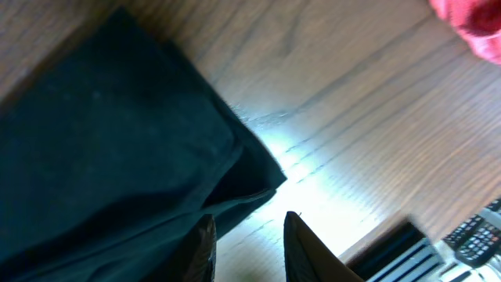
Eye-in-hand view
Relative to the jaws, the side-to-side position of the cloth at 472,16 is 6 inches to the right.
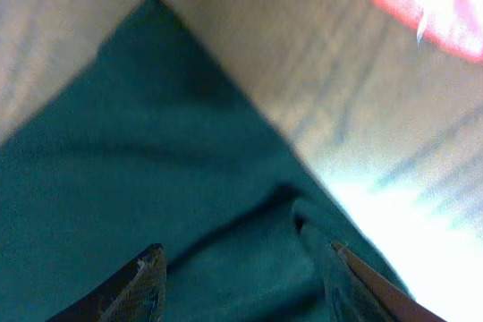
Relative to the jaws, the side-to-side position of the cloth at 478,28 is 5 inches to the right.
